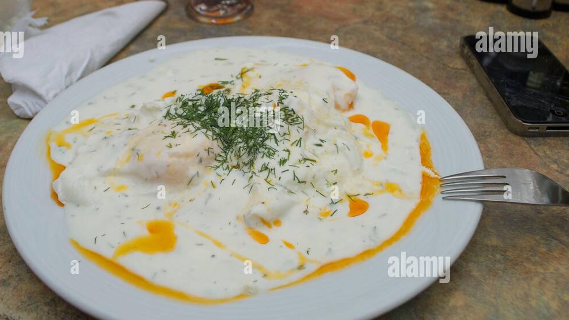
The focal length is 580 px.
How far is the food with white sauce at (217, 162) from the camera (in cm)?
32.7
